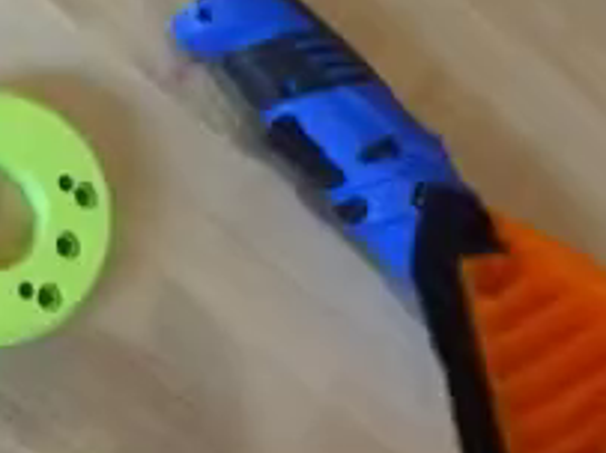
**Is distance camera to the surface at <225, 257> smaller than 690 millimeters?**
yes

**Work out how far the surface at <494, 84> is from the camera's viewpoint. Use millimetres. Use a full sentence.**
The camera is separated from the surface at <494, 84> by 499 millimeters.

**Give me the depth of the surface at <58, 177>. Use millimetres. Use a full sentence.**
The distance from the camera to the surface at <58, 177> is 376 millimeters.

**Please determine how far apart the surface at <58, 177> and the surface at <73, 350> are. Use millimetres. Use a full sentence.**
The surface at <58, 177> and the surface at <73, 350> are 63 millimeters apart.

